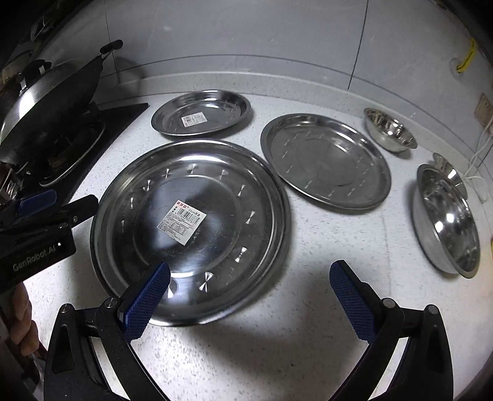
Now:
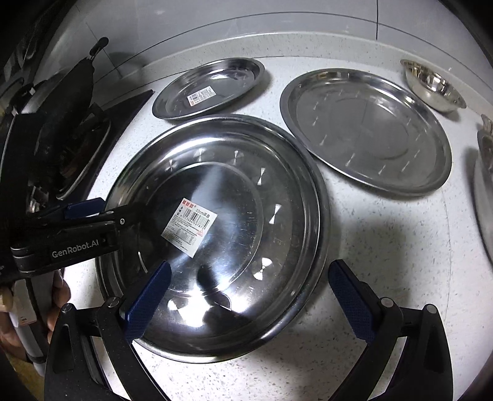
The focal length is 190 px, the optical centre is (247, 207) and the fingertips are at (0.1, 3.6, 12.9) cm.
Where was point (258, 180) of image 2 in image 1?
[238, 193]
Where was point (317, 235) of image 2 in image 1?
[281, 233]
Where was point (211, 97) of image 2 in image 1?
[203, 123]
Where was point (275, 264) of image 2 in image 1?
[250, 252]
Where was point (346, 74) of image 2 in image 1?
[315, 119]
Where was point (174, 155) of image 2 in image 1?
[170, 166]
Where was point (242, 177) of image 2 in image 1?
[226, 189]
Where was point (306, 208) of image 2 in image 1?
[274, 215]
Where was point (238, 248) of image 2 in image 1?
[221, 239]
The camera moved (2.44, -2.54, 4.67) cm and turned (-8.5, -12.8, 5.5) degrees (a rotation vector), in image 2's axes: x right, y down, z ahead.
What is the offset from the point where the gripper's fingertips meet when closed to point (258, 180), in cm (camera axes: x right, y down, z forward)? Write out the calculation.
Same point in image 1: (238, 193)
Lens distortion: small
Without the rotation = (238, 193) rotated by (8.5, 12.8, -5.5) degrees = (278, 163)
Parallax in x = 278 − 258 = 20 px
Pixels from centre = 278 − 247 = 31 px
Depth = (focal length × move right − pixels from centre × move ahead) ÷ parallax = (190 × 2.44 − 31 × 4.67) ÷ 20 = (463.6 − 144.77) ÷ 20 = 318.83 ÷ 20 = 15.9 cm
Right of the camera = (x − centre x) × depth ÷ focal length = (258 − 247) × 15.9 ÷ 190 = 0.9 cm
Down from the camera = (y − centre y) × depth ÷ focal length = (180 − 207) × 15.9 ÷ 190 = -2.3 cm
Offset = (right, down, depth) − fingertips = (0.9, -2.3, 15.9) − (0.1, 3.6, 12.9) = (0.8, -5.9, 3.0) cm
Is that point where the fingertips would close? no
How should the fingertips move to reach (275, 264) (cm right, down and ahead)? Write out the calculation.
Same point in image 1: (250, 252)
Lens distortion: small
Without the rotation = (250, 252) rotated by (8.5, 12.8, -5.5) degrees = (296, 221)
Parallax in y = 221 − 264 = -43 px
Pixels from centre = 221 − 207 = 14 px
Depth = (focal length × move down − pixels from centre × move ahead) ÷ parallax = (190 × (-2.54) − 14 × 4.67) ÷ (-43) = (-482.6 − 65.38) ÷ (-43) = -547.98 ÷ (-43) = 12.7 cm
Right of the camera ≈ 1.9 cm
Down from the camera ≈ 4.0 cm
Offset = (right, down, depth) − fingertips = (1.9, 4.0, 12.7) − (0.1, 3.6, 12.9) = (1.8, 0.4, -0.2) cm
Is that point where the fingertips would close? yes
